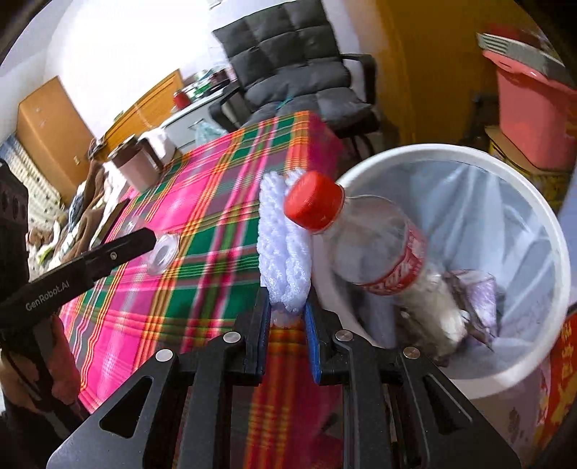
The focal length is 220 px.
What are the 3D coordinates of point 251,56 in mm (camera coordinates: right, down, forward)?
(-114, -662, 595)

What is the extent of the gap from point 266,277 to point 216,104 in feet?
2.242

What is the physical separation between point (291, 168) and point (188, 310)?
19.4 cm

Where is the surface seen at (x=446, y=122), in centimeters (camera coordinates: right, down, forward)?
(39.4, -28.0, 36.9)

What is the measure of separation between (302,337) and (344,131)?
529 millimetres

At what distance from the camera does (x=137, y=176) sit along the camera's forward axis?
42.3cm

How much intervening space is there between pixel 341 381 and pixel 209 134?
100.8 cm

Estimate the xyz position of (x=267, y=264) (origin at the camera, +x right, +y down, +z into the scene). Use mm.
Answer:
(-8, 14, 118)

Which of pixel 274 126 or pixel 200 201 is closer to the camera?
pixel 200 201

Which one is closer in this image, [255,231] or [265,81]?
[255,231]

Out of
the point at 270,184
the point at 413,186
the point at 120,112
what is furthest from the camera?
the point at 120,112

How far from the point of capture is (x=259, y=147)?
342 mm

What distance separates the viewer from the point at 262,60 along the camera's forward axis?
0.616 m

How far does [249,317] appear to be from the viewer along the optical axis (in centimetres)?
9.0

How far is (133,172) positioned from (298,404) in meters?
0.531

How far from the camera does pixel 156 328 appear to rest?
179 mm

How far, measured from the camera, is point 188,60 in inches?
36.99

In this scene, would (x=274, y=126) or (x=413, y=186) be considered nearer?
(x=413, y=186)

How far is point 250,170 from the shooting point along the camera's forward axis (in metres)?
0.298

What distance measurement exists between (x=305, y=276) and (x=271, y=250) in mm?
25

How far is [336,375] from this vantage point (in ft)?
0.203

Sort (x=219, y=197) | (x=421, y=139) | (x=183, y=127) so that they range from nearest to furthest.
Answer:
(x=219, y=197)
(x=421, y=139)
(x=183, y=127)

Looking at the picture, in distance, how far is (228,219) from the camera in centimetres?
23.9
